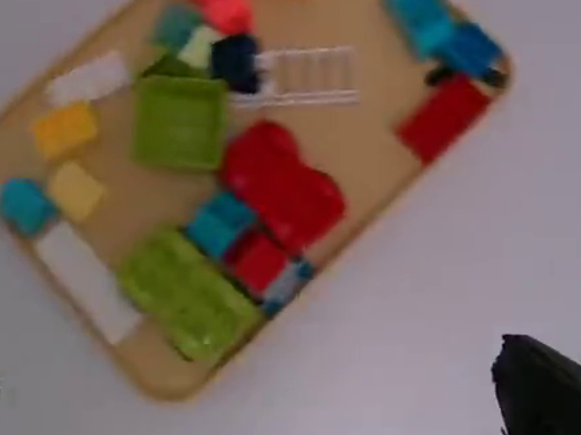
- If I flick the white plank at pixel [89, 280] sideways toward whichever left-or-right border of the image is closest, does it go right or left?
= left
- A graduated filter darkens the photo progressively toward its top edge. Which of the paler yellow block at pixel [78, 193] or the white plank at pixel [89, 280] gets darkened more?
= the paler yellow block
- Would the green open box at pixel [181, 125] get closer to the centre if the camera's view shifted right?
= no
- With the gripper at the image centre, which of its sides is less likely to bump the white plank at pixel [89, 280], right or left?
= right
